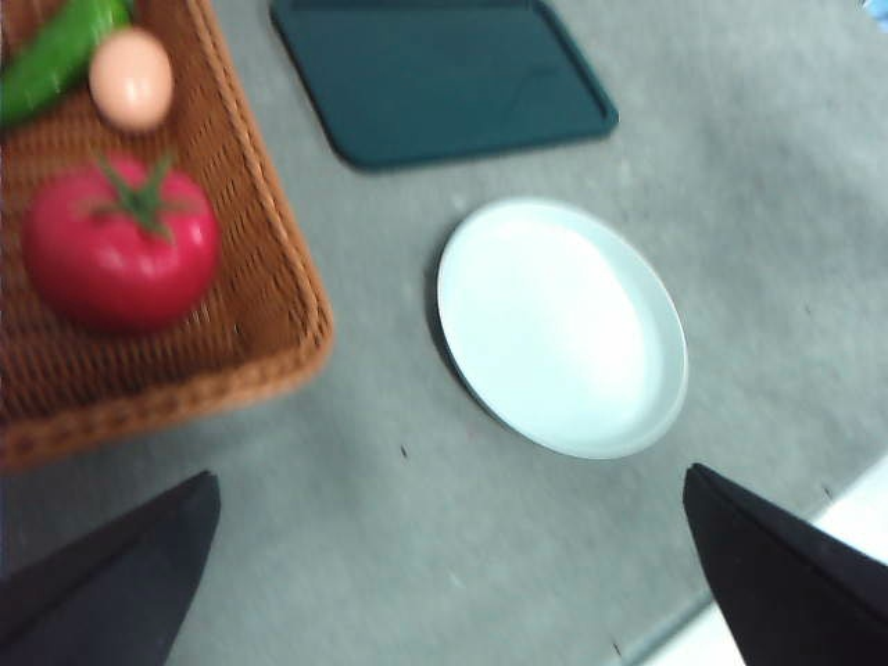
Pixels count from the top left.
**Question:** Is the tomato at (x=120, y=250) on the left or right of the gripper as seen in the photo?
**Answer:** left

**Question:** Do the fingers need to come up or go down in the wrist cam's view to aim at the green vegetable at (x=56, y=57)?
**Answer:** up

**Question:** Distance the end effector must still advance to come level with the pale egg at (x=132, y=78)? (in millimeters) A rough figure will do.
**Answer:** 266 millimeters

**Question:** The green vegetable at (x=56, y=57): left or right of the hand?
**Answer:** left

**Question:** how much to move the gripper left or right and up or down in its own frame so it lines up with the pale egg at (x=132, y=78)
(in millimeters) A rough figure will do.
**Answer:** left 176 millimeters; up 81 millimeters

